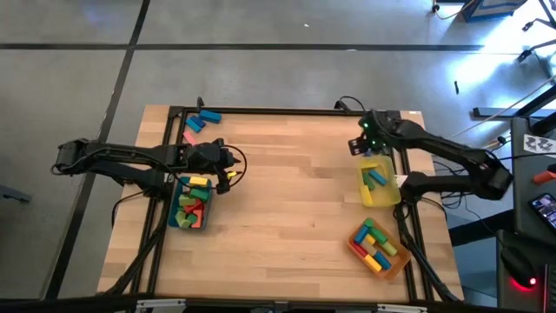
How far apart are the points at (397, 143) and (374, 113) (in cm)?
11.1
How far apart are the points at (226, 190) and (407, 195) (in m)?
0.604
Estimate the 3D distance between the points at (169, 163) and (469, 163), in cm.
77.6
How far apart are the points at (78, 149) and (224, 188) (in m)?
0.403
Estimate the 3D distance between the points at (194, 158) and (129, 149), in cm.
16.9
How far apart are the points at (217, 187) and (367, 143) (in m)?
0.526
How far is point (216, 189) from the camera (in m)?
0.883
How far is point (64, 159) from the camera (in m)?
0.705
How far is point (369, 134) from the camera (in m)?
0.925
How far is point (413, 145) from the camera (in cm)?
77.1
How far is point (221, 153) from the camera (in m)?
0.845
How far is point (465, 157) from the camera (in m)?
0.688
